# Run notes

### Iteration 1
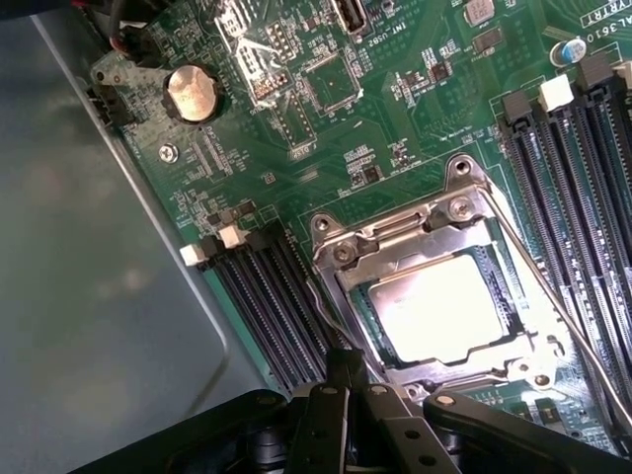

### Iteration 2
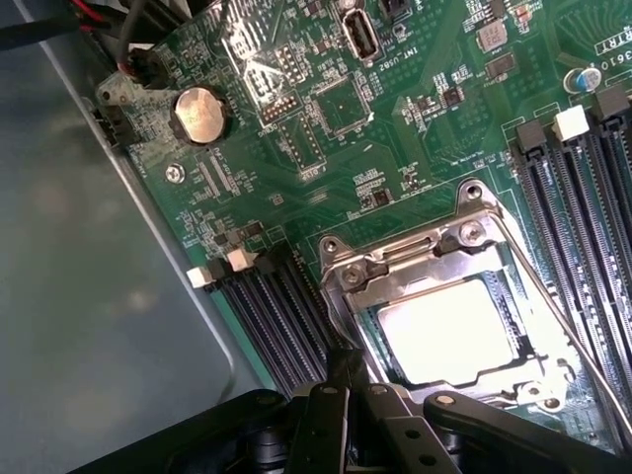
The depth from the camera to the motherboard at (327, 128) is 139 mm.
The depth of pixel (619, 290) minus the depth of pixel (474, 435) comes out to 43 mm.
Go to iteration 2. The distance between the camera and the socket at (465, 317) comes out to 144 mm.
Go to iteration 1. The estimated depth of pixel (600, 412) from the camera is 157 mm.
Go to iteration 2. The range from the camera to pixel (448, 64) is 123 mm.
